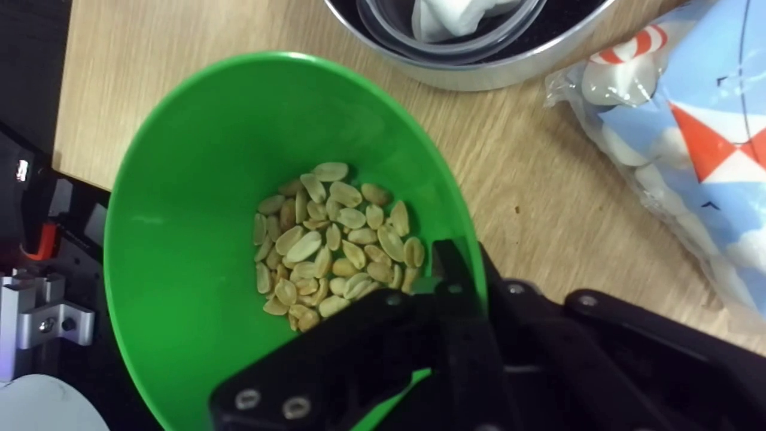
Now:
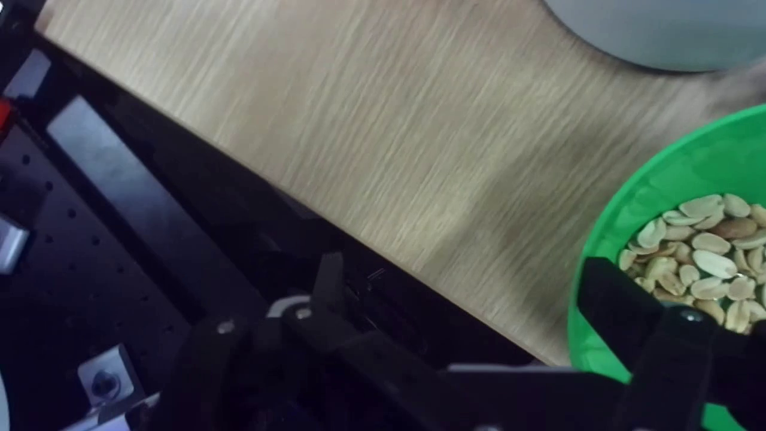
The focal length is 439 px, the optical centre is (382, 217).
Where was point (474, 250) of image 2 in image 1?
hidden
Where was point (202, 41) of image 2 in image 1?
hidden
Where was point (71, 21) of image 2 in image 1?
[74, 157]
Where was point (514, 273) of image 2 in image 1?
hidden
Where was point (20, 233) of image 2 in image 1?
[89, 312]
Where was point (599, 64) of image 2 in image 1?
[443, 90]
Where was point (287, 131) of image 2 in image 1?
hidden
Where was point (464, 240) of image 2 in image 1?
hidden
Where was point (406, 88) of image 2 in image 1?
hidden
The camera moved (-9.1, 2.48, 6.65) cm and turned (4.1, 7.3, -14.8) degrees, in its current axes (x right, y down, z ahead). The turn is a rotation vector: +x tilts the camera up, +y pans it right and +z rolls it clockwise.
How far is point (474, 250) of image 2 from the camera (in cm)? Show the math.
Match in image 1: hidden, so can't triangulate
Estimated depth: about 23.6 cm
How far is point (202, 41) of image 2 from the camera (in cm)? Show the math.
Match in image 1: hidden, so can't triangulate
Estimated depth: about 25.9 cm
